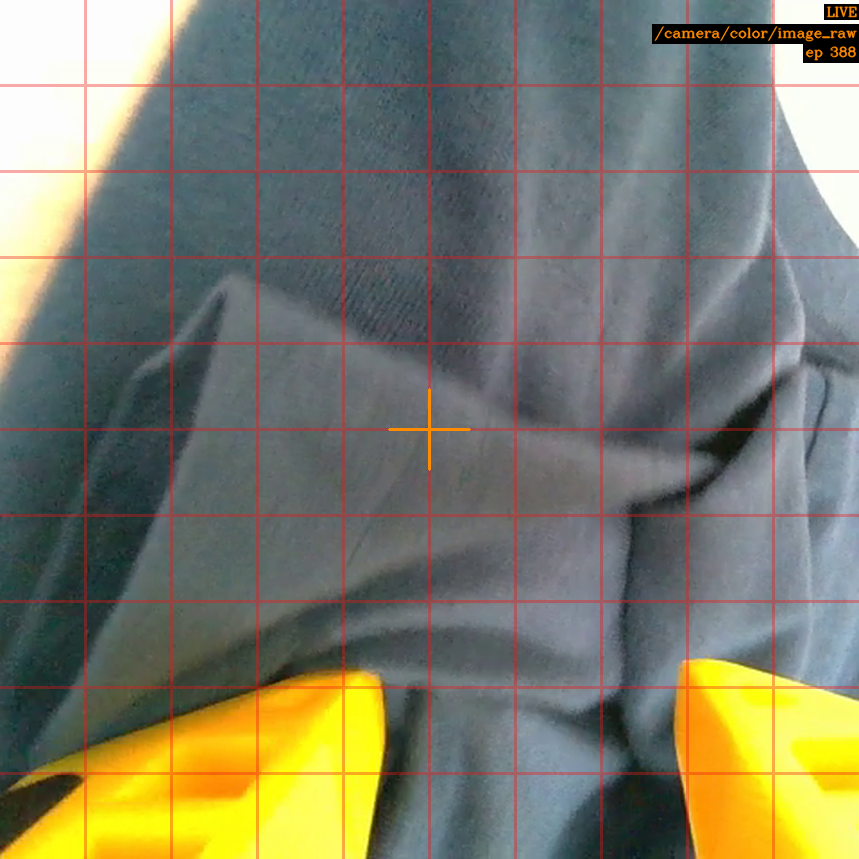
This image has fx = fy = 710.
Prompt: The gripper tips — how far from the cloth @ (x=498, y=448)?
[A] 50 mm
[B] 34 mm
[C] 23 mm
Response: [B] 34 mm

